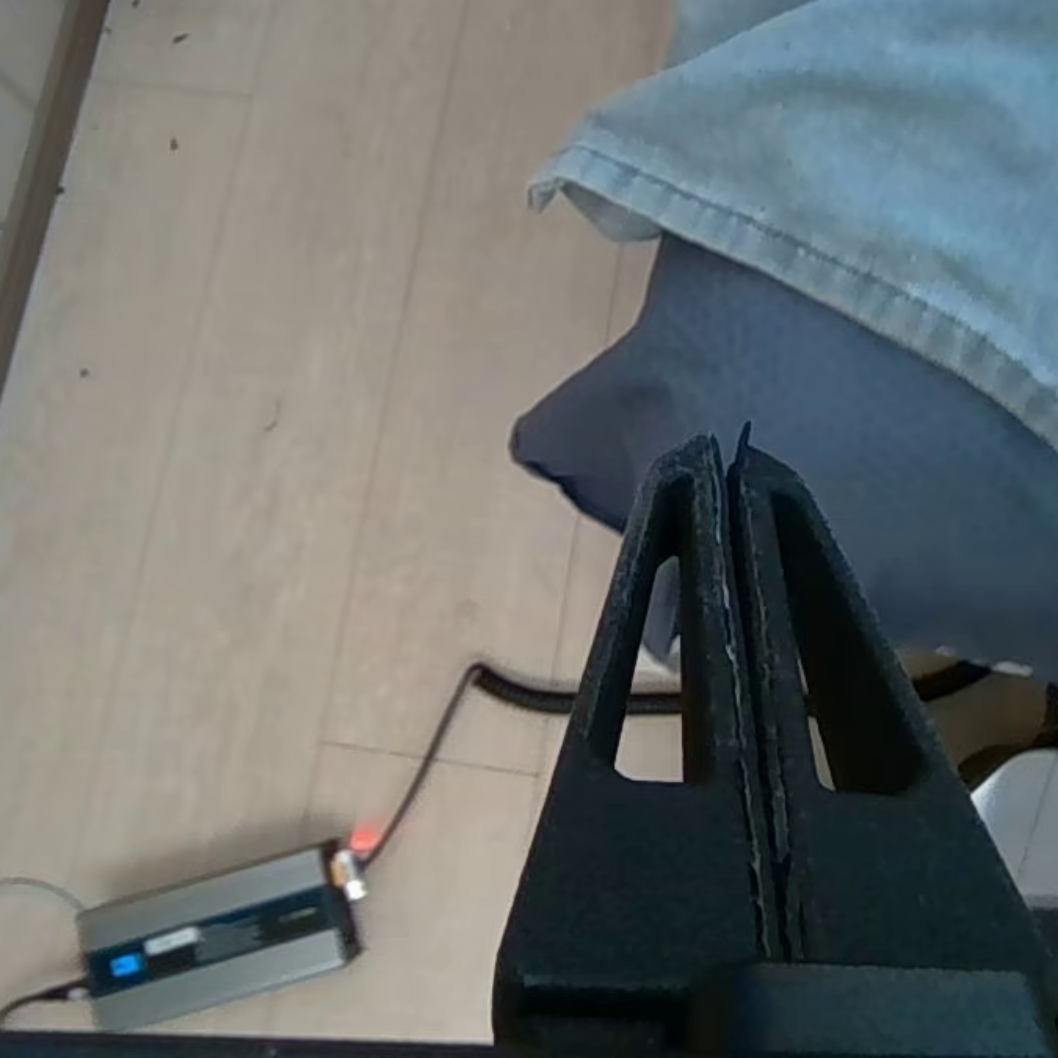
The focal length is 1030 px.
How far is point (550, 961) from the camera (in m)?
0.068
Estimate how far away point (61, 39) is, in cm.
122.5
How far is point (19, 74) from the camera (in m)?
1.179
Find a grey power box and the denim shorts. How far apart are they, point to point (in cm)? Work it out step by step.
Grey power box: pixel (217, 931), depth ≈ 92.6 cm
Denim shorts: pixel (992, 149), depth ≈ 35.2 cm
Difference in the image plane ≈ 71.5 cm
Depth difference = 92.6 - 35.2 = 57.4 cm
Distance = sqrt(difference in the image plane^2 + depth difference^2) = sqrt(71.5^2 + 57.4^2) = 91.7 cm
